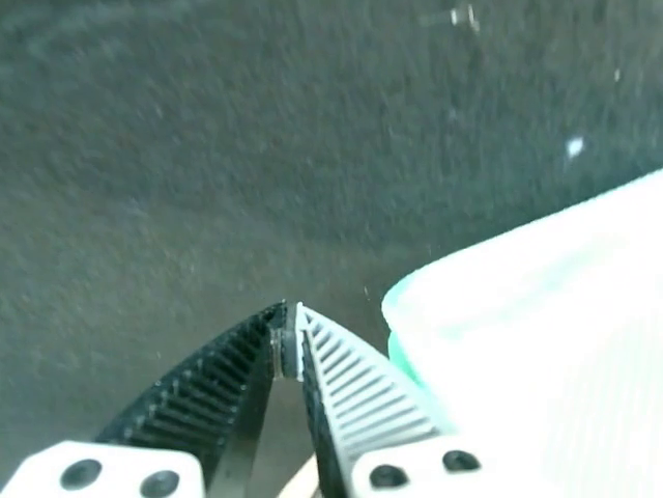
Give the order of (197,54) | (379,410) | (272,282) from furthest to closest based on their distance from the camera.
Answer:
(272,282) → (197,54) → (379,410)

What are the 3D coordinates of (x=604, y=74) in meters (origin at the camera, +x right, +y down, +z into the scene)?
(0.075, -0.049, 0.129)

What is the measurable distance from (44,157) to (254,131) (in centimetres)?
6.2

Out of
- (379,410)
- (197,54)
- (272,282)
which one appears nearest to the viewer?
(379,410)

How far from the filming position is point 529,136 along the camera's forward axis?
0.456 ft

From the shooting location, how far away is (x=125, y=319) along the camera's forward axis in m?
0.17

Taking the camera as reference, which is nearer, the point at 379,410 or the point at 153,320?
the point at 379,410

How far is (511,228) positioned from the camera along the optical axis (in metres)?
0.16

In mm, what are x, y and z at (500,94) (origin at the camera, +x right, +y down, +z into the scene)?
(48, -44, 131)

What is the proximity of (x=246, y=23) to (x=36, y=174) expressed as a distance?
3.05 inches

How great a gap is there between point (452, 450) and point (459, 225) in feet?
0.30

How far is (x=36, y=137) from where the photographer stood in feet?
0.44

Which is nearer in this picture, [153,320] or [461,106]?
[461,106]

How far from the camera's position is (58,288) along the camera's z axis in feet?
0.54

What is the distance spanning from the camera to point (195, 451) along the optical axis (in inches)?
3.26

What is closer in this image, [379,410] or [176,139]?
[379,410]

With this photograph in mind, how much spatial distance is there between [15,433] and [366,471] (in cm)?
20.5

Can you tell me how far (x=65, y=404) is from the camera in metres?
0.20

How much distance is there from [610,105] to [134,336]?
6.96 inches

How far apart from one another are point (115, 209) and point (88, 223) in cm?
1.1

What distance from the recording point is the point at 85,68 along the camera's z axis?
0.12 m

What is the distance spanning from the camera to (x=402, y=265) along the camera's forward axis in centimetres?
16.5

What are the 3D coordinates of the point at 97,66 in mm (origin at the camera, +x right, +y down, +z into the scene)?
(-61, -49, 124)
